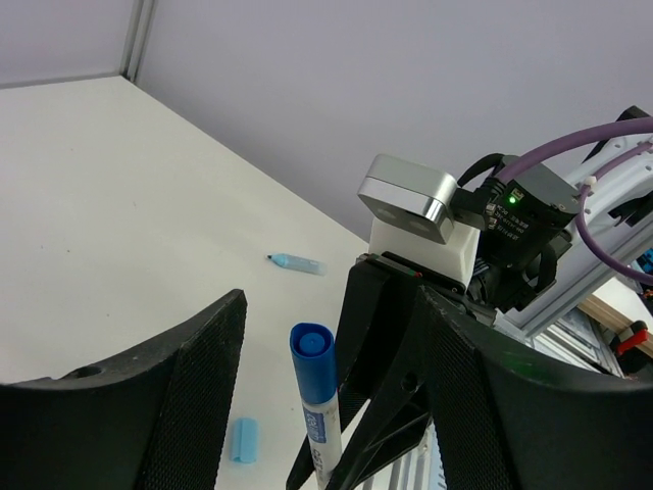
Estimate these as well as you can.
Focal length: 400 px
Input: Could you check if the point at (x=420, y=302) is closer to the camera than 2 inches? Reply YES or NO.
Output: NO
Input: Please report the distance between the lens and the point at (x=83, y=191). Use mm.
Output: 529 millimetres
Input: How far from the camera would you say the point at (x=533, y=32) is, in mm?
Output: 624 millimetres
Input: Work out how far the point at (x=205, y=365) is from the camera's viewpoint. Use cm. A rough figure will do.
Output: 10 centimetres
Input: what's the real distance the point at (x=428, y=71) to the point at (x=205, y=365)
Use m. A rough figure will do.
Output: 0.71 metres
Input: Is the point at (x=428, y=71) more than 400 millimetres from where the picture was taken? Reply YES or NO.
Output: YES
